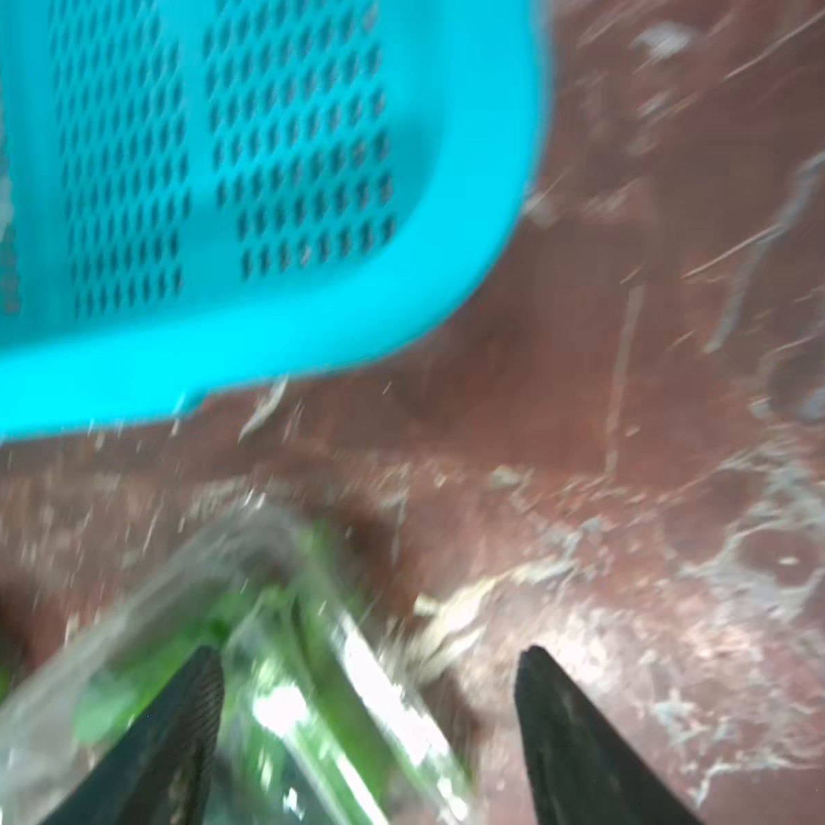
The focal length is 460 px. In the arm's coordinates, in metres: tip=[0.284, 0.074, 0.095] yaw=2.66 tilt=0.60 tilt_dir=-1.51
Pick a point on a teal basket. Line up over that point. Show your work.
Teal basket: at (63, 216)
Where the gripper would land: (443, 559)
Error right in the picture ≈ -0.190 m
Error up in the picture ≈ 0.142 m
Picture right, in the arm's axes = (cos(yaw), sin(yaw)) = (cos(2.66), sin(2.66)) = (-0.886, 0.463)
Picture up, in the arm's axes = (-sin(yaw), cos(yaw)) = (-0.463, -0.886)
Move = error right × picture right + error up × picture up = -0.190 × (-0.886, 0.463) + 0.142 × (-0.463, -0.886) = (0.103, -0.214) m
Target = tip + move = (0.284, 0.074) + (0.103, -0.214) = (0.387, -0.140) m
Length of the move = √(0.103² + (-0.214)²) = 0.237 m
Lined up already (within 0.02 m)? 0.237 ≥ 0.02, so no
